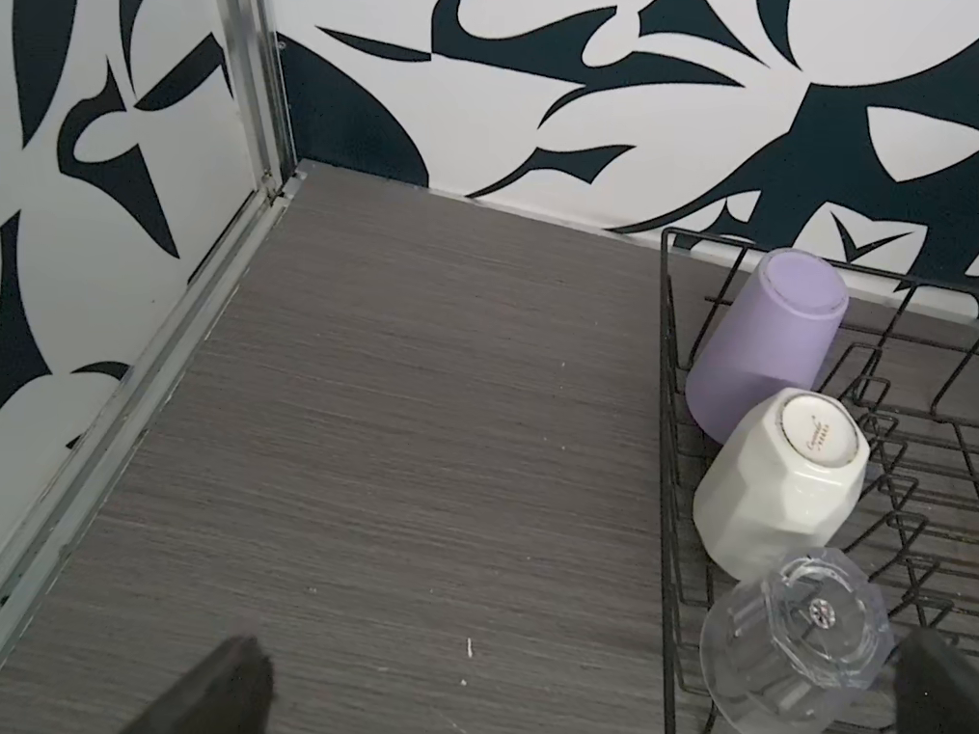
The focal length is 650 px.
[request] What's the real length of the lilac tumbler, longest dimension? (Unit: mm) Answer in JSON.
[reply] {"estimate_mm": 141}
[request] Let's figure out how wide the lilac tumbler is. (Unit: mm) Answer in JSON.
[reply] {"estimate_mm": 71}
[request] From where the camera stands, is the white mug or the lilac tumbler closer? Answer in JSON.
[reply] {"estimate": "white mug"}
